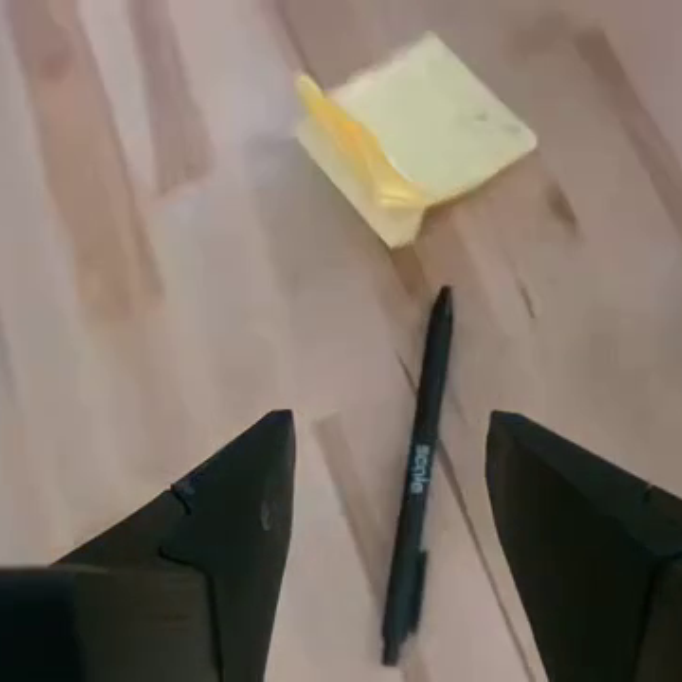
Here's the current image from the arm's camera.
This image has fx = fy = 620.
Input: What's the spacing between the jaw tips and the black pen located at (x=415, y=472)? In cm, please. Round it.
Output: 13 cm
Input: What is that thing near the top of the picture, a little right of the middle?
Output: It is a pad of yellow sticky notes with one edge curling up.
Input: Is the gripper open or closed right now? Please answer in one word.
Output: Open
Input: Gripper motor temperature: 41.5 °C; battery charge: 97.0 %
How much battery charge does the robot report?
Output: The robot reports a battery charge of 97.0 %.
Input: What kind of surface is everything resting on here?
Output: Everything is resting on a light wooden surface with darker streaks in the grain.
